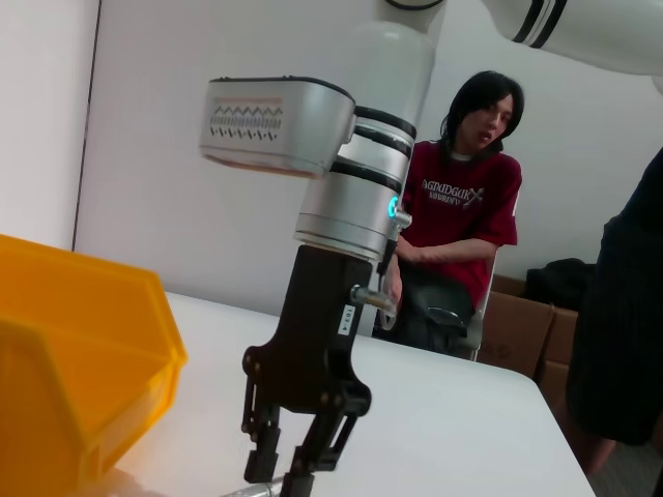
Input: Find the depth of the spot at pixel (125, 366).
A: 12 inches
B: 18 inches
Output: B: 18 inches
Input: Find the distance between the spot at pixel (578, 78) and the camera.
A: 63 inches
B: 107 inches
C: 313 inches
D: 183 inches
Output: B: 107 inches
Input: what depth is the spot at pixel (572, 220) at
A: 113 inches
B: 52 inches
Output: A: 113 inches
